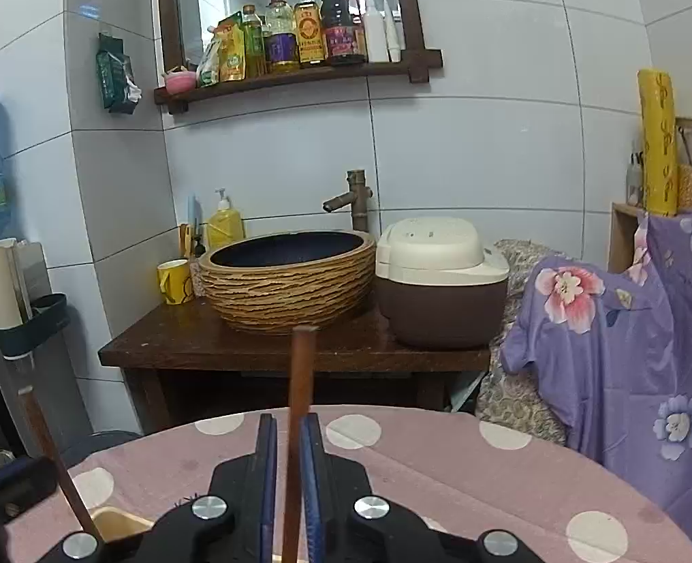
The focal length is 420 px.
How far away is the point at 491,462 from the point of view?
423 millimetres

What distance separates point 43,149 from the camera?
28.60 inches

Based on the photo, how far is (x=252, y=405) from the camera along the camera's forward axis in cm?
102.0

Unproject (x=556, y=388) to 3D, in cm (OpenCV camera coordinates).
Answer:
(36.8, 17.1, 63.7)

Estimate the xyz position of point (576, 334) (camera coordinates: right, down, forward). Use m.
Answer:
(0.398, 0.080, 0.636)

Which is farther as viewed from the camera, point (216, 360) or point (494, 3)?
point (494, 3)

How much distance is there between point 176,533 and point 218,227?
1090mm

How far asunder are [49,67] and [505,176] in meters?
1.156

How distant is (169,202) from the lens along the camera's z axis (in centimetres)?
113.4

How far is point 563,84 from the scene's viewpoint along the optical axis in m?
0.959

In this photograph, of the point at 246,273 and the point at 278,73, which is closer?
the point at 246,273

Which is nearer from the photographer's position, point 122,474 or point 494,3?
point 122,474

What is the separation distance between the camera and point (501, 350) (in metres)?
0.700

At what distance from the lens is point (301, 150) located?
109.1 cm

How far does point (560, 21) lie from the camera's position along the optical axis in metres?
0.900

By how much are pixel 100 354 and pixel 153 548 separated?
88.8cm

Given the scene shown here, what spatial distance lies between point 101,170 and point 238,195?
1.335 ft
